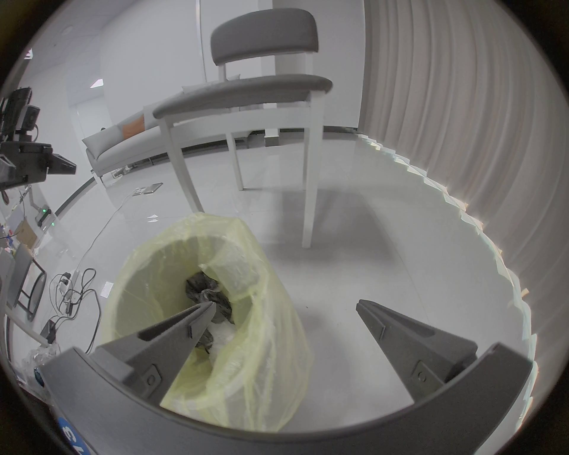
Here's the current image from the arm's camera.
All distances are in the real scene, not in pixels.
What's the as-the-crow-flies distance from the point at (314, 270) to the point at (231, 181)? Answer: 28.5 in.
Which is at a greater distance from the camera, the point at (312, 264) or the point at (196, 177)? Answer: The point at (196, 177).
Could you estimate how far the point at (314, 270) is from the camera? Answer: 17.1 in.
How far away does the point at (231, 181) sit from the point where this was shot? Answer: 34.4 in.
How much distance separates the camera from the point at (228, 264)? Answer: 7.4 in.
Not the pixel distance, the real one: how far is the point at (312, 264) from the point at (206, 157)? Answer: 56.3 in.
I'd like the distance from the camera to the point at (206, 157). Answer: 51.5 in.
